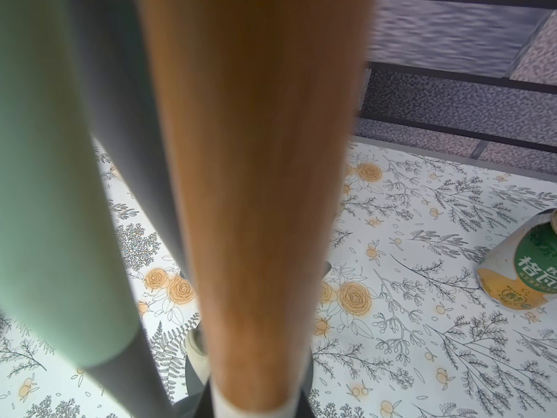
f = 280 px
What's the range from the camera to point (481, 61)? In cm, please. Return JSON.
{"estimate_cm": 42.8}
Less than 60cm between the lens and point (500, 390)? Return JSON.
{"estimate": true}
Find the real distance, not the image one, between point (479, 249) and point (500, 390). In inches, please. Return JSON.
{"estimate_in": 6.3}
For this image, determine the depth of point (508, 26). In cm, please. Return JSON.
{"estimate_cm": 39.3}
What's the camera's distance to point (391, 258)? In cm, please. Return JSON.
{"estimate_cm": 39.6}
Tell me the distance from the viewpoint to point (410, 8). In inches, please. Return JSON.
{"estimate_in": 15.8}
